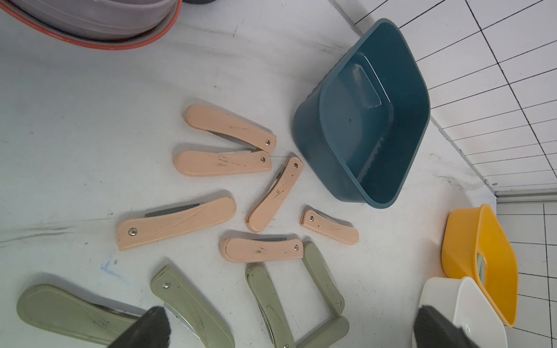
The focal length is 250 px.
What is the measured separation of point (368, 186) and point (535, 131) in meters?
0.465

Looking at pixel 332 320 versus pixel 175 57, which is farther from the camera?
pixel 332 320

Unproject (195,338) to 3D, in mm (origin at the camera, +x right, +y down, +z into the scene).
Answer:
(-73, 136, 227)

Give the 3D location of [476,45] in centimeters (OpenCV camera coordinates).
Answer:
(32.9, -20.0, 41.5)

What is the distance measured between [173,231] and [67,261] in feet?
0.231

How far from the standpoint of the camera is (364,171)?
1.246ft

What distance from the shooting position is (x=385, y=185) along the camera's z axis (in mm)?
338

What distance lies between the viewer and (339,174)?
286 millimetres

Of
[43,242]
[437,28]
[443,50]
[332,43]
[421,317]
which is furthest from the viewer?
[443,50]

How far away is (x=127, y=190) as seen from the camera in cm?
21.1

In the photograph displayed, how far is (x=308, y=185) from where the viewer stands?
0.322 metres

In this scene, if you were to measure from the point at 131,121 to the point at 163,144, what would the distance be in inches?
1.16

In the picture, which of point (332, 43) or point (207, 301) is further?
point (332, 43)

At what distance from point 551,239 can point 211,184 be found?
914 mm

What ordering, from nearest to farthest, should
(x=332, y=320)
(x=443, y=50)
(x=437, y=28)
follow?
1. (x=332, y=320)
2. (x=437, y=28)
3. (x=443, y=50)

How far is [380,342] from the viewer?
366 millimetres

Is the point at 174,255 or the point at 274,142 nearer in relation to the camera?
the point at 174,255

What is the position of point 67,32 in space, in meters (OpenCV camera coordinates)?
(-0.128, -0.080, 0.158)

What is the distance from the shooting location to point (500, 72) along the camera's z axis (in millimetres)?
443

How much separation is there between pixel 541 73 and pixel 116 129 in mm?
628

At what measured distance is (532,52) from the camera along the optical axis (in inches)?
15.60

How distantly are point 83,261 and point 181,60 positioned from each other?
0.587 feet

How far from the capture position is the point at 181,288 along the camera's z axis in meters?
0.218
